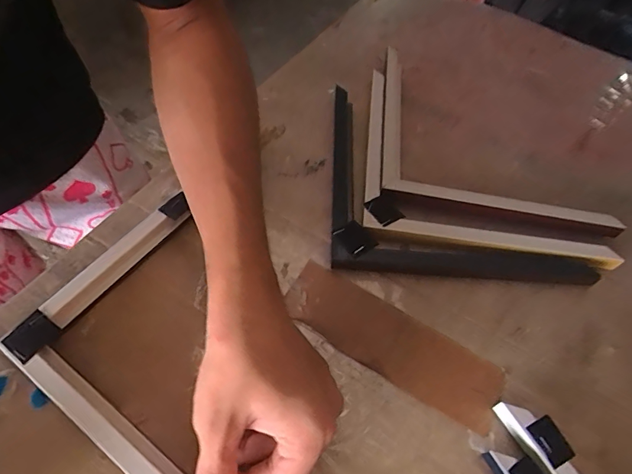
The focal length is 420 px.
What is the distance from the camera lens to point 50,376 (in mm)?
256

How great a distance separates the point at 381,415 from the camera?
27.2 centimetres

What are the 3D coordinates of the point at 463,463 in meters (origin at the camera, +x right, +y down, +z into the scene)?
(0.091, 0.139, 0.256)

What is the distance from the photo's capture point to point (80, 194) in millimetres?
462

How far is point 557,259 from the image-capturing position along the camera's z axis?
323 mm

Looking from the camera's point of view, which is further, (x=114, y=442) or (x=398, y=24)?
(x=398, y=24)

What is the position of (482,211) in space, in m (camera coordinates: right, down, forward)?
(0.137, -0.021, 0.342)

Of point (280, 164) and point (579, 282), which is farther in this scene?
point (280, 164)

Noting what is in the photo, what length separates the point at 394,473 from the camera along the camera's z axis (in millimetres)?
258

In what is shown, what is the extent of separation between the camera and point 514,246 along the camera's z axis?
1.069 feet

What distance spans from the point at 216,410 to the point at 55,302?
0.16 metres

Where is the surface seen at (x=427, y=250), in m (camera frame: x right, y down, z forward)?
(0.086, 0.010, 0.323)

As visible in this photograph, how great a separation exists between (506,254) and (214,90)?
0.817 ft

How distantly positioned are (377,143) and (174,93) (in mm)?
180

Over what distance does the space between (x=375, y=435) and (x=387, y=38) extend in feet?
1.45

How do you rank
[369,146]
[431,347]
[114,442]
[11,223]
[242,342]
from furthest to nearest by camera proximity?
[11,223] → [369,146] → [431,347] → [114,442] → [242,342]

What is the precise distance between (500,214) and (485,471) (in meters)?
0.19

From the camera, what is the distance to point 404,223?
12.88 inches

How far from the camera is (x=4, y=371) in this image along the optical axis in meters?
0.27

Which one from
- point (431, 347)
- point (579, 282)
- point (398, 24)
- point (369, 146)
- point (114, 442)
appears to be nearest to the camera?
point (114, 442)

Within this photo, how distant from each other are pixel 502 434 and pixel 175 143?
0.938 feet

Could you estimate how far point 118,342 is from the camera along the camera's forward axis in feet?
0.96

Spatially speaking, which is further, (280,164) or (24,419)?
(280,164)
